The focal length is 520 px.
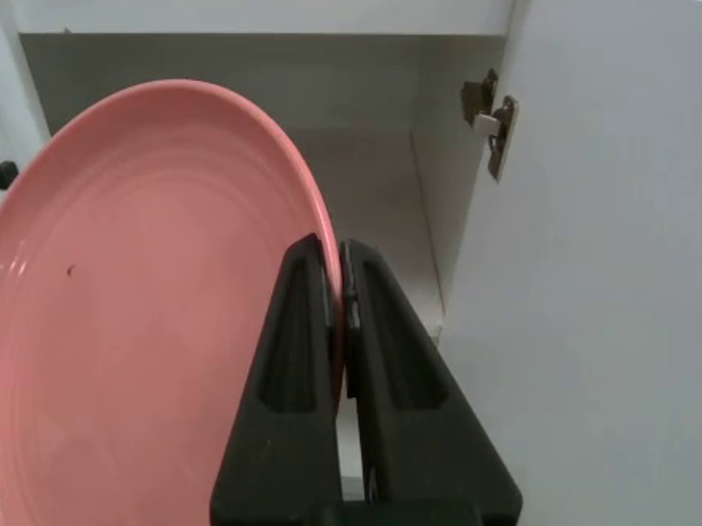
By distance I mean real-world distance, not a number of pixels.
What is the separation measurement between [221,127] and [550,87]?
24.6cm

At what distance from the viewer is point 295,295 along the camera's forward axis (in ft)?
0.347

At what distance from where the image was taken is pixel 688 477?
23.1cm

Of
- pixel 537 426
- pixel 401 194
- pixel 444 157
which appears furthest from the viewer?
pixel 401 194

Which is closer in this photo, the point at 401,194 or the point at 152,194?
the point at 152,194

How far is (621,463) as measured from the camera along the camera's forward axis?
0.898 ft

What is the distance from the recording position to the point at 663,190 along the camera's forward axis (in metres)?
0.244

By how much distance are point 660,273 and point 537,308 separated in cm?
11.2

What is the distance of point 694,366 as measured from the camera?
0.741ft

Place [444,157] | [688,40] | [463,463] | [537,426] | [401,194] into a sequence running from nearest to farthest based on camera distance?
[463,463] < [688,40] < [537,426] < [444,157] < [401,194]

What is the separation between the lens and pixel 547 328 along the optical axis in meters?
0.343

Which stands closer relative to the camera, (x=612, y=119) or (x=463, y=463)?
(x=463, y=463)

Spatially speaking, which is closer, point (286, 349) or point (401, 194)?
point (286, 349)

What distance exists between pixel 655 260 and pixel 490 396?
0.740 feet

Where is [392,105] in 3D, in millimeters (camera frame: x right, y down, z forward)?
(66, -267, 900)

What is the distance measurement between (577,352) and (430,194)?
1.277ft

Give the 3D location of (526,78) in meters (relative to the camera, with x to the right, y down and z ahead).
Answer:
(0.114, -0.121, 0.357)

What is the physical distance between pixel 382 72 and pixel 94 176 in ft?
2.448

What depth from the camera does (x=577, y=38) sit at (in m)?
0.303

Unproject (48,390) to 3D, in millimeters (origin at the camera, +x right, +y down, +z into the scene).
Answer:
(-106, 45, 170)

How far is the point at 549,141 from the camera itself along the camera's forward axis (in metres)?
0.335

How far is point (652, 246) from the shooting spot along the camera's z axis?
25.0 centimetres

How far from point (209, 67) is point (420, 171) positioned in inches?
15.52
